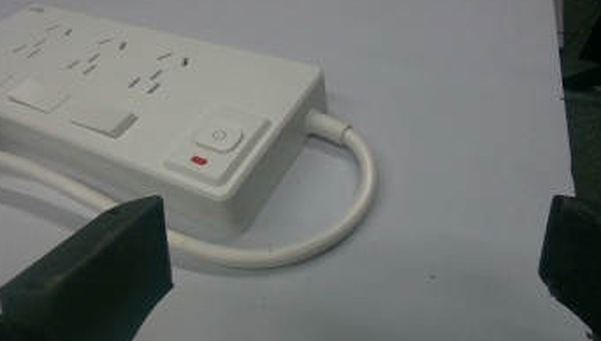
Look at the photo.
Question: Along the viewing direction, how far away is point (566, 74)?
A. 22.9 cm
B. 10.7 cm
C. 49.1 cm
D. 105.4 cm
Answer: D

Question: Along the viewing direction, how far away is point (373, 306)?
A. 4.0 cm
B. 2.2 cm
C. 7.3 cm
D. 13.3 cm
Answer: D

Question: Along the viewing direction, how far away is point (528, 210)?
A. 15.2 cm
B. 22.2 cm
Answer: A

